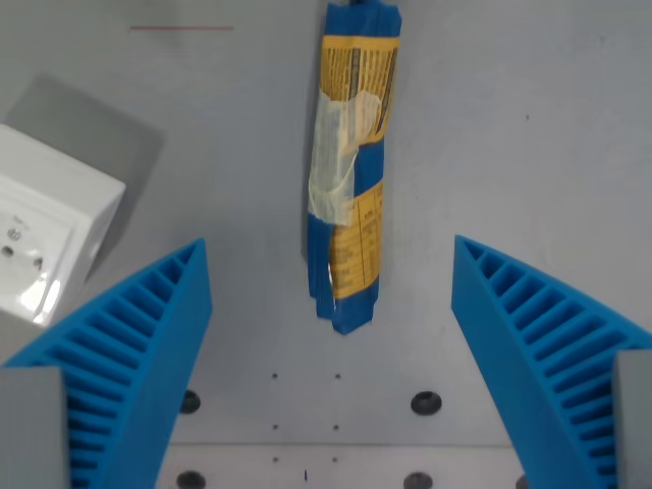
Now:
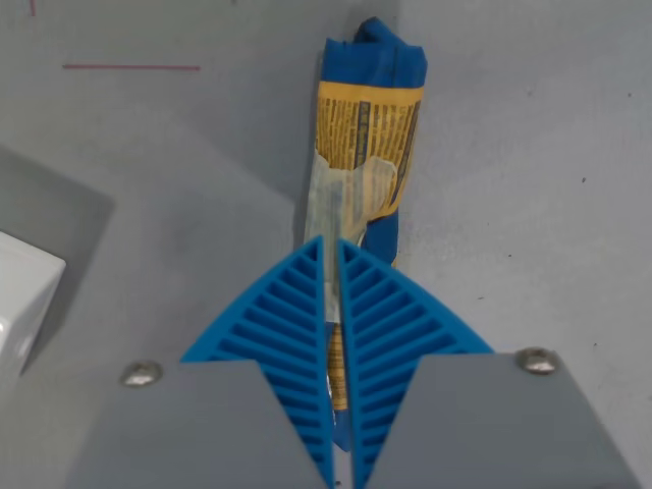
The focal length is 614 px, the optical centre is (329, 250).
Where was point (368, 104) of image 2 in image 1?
[358, 50]
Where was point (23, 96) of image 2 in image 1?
[97, 50]
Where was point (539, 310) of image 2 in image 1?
[497, 224]
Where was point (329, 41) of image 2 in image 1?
[330, 5]
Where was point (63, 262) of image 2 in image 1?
[124, 184]
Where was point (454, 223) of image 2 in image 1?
[429, 152]
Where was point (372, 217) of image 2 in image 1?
[363, 141]
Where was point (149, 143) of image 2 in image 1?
[192, 87]
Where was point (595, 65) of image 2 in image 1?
[534, 25]
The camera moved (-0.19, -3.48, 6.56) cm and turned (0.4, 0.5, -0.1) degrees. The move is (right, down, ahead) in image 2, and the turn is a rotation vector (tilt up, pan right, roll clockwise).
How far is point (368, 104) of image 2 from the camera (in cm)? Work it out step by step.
Match in image 1: (358, 50)
Lens distortion: small
With the camera's turn undone = (358, 50) rotated by (-0.4, -0.5, 0.1) degrees = (353, 55)
Parallax in y = 55 - 104 = -49 px
Pixels from centre = 55 - 250 = -195 px
Depth = (focal length * move down - pixels from centre * move ahead) / parallax = (614 * (-3.48) - (-195) * 6.56) / (-49) = (-2136.72 - (-1279.2)) / (-49) = -857.52 / (-49) = 17.5 cm
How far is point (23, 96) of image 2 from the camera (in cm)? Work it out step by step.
Match in image 1: (97, 50)
Lens distortion: small
With the camera's turn undone = (97, 50) rotated by (-0.4, -0.5, 0.1) degrees = (92, 54)
Parallax in x = 92 - 23 = 69 px
Pixels from centre = 92 - 329 = -237 px
Depth = (focal length * move right - pixels from centre * move ahead) / parallax = (614 * (-0.19) - (-237) * 6.56) / 69 = (-116.66 - (-1554.72)) / 69 = 1438.06 / 69 = 20.8 cm
